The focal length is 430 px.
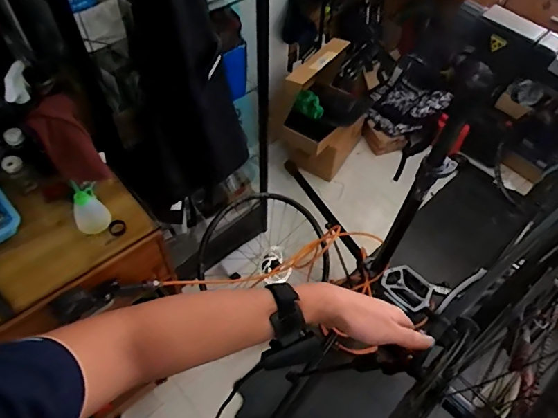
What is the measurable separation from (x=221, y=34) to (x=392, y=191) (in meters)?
1.445

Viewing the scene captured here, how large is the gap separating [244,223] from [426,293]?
39.71 inches

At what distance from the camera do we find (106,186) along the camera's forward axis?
96.6cm

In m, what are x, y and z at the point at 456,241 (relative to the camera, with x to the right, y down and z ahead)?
(0.906, 0.164, 2.191)

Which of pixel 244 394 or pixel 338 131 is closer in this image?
pixel 244 394

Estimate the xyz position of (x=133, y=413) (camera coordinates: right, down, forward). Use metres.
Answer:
(-0.490, 0.688, 1.444)

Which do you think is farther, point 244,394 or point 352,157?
point 352,157

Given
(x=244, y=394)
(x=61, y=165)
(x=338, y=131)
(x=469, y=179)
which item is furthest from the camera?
(x=469, y=179)

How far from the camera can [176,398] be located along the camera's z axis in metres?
1.483

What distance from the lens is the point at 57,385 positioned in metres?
0.316

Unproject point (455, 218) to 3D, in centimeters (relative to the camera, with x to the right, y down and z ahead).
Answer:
(90.2, 4.8, 219.2)

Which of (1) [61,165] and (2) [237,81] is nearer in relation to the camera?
(1) [61,165]

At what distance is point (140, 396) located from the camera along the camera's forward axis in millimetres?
1424

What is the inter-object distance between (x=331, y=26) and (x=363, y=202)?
36.69 inches

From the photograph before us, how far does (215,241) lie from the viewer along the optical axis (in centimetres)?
171.0

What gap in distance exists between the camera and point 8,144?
96.4 cm

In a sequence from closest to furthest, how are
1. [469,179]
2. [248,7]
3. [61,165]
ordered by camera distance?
[61,165], [248,7], [469,179]

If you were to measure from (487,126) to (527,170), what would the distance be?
29.3 cm

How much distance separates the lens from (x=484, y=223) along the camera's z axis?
7.118 feet

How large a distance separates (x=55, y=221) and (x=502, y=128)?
6.587 ft

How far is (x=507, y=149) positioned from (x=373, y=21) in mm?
948

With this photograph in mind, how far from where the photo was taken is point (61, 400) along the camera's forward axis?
321mm

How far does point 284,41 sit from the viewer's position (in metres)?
2.018
